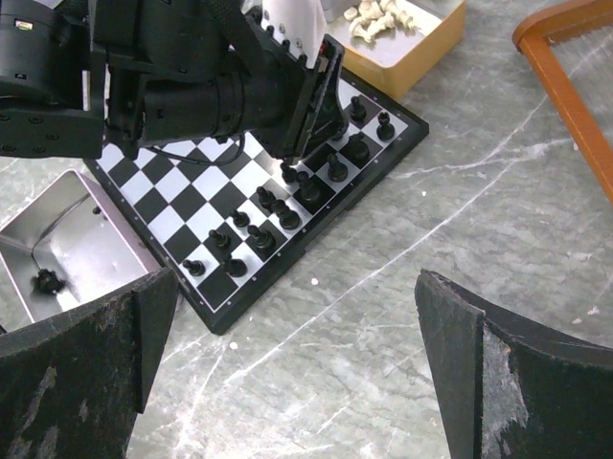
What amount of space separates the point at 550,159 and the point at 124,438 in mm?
391

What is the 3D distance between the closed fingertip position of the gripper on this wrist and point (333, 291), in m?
0.233

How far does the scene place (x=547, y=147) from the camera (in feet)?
1.223

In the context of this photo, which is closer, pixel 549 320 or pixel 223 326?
pixel 549 320

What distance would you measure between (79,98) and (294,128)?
0.462 feet

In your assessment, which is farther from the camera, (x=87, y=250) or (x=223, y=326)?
(x=87, y=250)

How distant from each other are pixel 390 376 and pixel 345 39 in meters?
0.367

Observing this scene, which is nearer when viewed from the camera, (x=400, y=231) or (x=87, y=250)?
(x=400, y=231)

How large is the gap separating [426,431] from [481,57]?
36.1 centimetres

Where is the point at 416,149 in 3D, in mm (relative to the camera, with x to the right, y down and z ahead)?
(108, -78, 406)

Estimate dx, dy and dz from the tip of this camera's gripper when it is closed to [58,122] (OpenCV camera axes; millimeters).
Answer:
(-124, -73, 66)

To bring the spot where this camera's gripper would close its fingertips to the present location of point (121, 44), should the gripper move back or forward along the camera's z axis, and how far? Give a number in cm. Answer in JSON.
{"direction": "forward", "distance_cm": 5.7}

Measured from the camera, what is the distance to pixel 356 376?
34.6cm

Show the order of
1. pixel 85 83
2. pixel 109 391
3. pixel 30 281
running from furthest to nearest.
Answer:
pixel 30 281 > pixel 85 83 > pixel 109 391

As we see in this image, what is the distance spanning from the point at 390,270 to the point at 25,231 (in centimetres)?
39.8

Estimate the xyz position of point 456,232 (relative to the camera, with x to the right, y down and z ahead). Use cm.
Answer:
(13.3, 0.3, 36.7)

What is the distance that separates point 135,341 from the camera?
0.379 ft

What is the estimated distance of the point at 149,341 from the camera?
125mm

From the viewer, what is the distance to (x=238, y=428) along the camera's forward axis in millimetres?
356

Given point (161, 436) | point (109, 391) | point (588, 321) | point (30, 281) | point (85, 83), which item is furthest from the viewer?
point (30, 281)

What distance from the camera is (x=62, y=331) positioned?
87 millimetres

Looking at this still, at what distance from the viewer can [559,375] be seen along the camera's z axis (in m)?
0.063

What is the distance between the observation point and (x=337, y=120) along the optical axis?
36.5 centimetres

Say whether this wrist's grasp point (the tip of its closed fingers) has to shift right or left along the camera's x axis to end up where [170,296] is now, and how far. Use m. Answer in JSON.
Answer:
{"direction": "left", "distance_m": 0.043}

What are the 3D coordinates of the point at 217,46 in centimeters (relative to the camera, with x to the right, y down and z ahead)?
(-4.6, -9.6, 21.7)

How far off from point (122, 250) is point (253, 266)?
0.162 m

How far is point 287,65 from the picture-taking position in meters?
0.283
